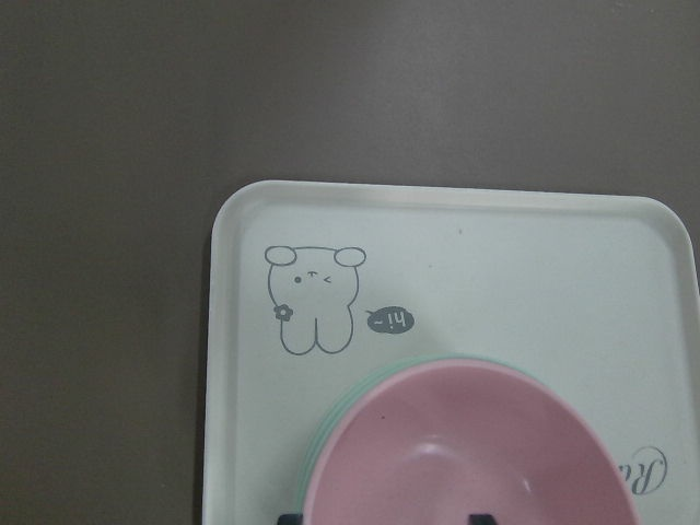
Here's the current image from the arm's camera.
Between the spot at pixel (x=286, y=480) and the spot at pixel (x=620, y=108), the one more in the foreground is the spot at pixel (x=286, y=480).
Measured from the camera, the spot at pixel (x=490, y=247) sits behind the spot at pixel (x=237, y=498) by 2.1 in.
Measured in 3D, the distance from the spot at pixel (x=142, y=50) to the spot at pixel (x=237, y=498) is 10.4 in.
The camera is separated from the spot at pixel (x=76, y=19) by 12.0 in.
